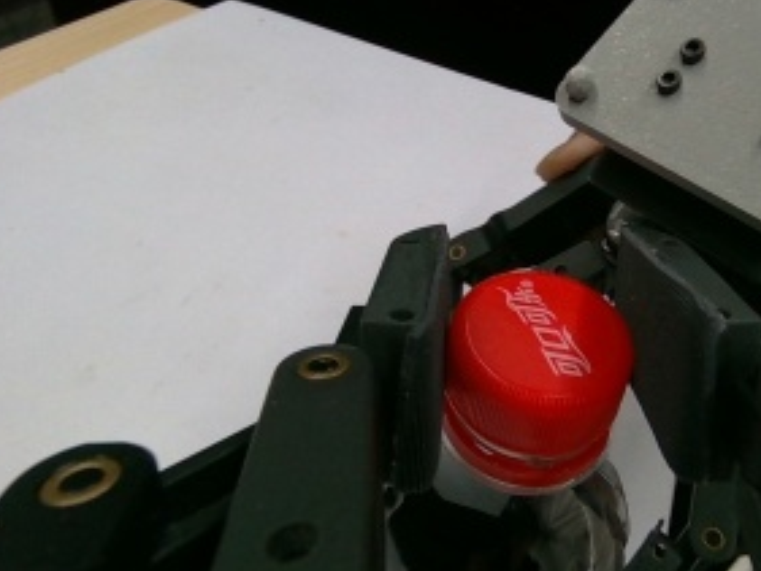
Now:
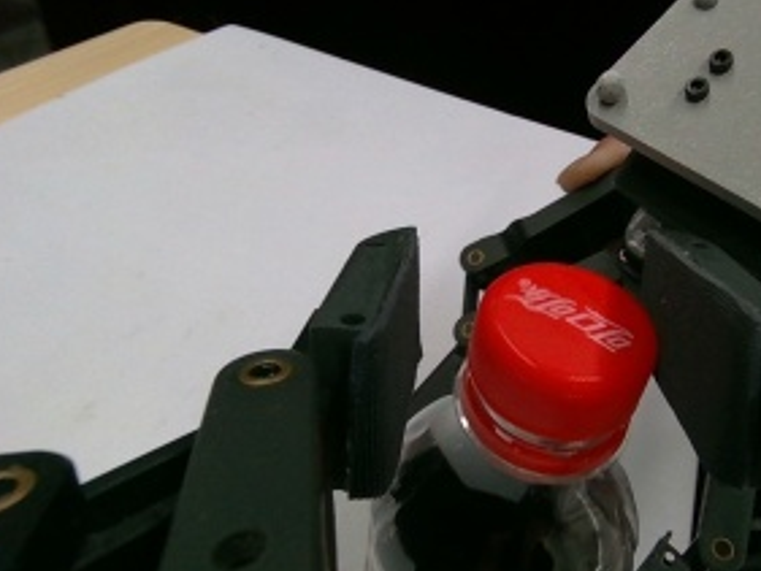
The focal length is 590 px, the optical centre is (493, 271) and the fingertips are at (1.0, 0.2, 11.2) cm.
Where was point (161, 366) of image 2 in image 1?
[159, 331]
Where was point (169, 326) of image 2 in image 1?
[167, 293]
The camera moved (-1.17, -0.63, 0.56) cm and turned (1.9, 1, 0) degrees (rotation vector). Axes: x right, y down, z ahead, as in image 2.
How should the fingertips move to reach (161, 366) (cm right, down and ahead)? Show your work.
Match in image 1: (159, 331)
Lens distortion: small
Corrected for the turn = (159, 331) rotated by (-1.9, -1, 0) degrees = (144, 352)
Shift in x = 144 − 161 = -17 px
Pixels from centre = 144 − 493 = -349 px
Depth = (focal length × move right − pixels from centre × move ahead) / shift = (590 × (-1.17) − (-349) × 0.56) / (-17) = (-690.3 − (-195.44)) / (-17) = -494.86 / (-17) = 29.1 cm
Right of the camera ≈ -16.5 cm
Down from the camera ≈ 4.8 cm
From the fingertips = (right, down, depth) − fingertips = (-16.5, 4.8, 29.1) − (1.0, 0.2, 11.2) = (-17.5, 4.6, 17.9) cm
Between the fingers? no
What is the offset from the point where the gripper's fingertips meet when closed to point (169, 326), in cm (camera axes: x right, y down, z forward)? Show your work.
Match in image 1: (167, 293)
Lens distortion: small
Corrected for the turn = (167, 293) rotated by (-1.9, -1, 0) degrees = (153, 313)
Shift in x = 153 − 169 = -16 px
Pixels from centre = 153 − 493 = -340 px
Depth = (focal length × move right − pixels from centre × move ahead) / shift = (590 × (-1.17) − (-340) × 0.56) / (-16) = (-690.3 − (-190.4)) / (-16) = -499.9 / (-16) = 31.2 cm
Right of the camera ≈ -17.3 cm
Down from the camera ≈ 2.9 cm
From the fingertips = (right, down, depth) − fingertips = (-17.3, 2.9, 31.2) − (1.0, 0.2, 11.2) = (-18.3, 2.7, 20.0) cm
Between the fingers? no
